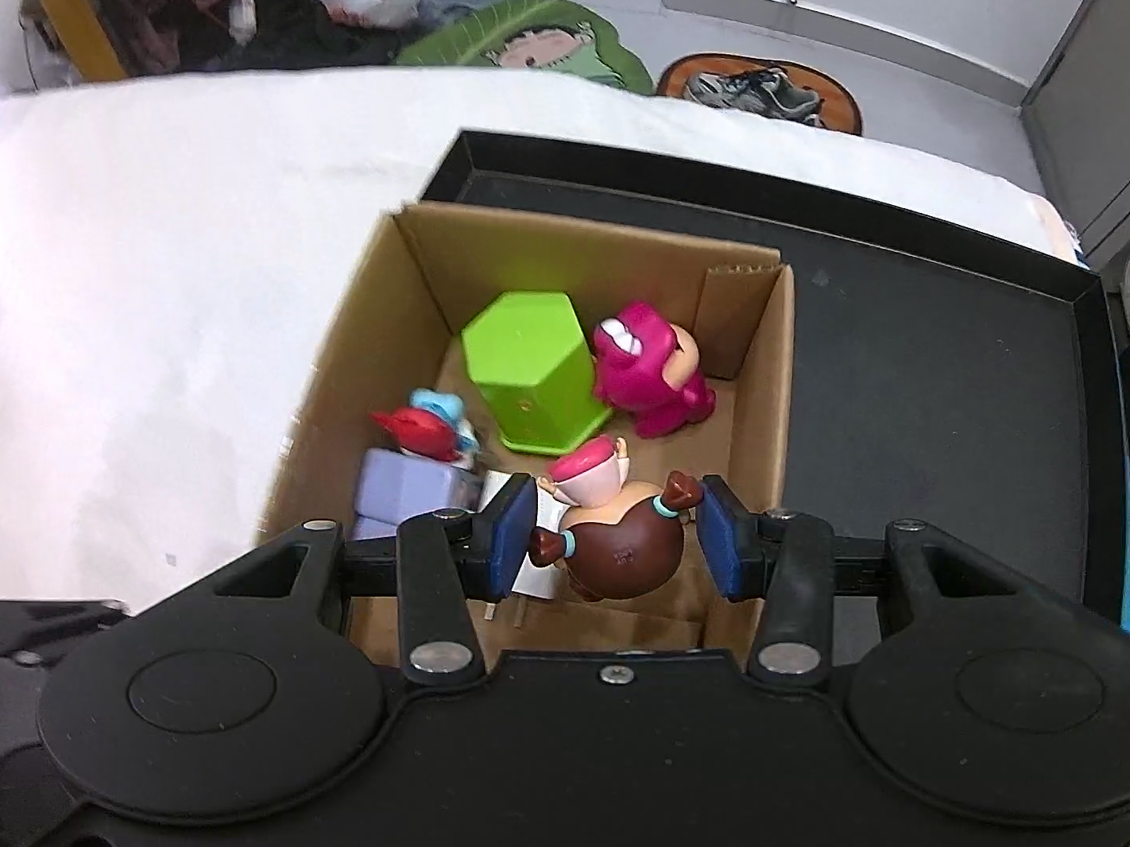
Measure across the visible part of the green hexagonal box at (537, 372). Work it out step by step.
Actual span ≈ 4.6 cm
Endpoints: (482, 395), (589, 351)
Span in pixels = √((589 - 482)² + (395 - 351)²) = 116 px
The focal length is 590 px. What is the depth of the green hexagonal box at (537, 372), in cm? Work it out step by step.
Distance = focal length × actual span / span in pixels = 590 × 4.6 / 116 = 23.4 cm
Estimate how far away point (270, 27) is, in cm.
93.3
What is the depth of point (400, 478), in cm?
21.4
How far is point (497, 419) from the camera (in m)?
0.240
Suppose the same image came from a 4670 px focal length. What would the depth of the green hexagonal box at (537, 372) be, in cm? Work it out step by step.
Distance = focal length × actual span / span in pixels = 4670 × 4.6 / 116 = 185.2 cm
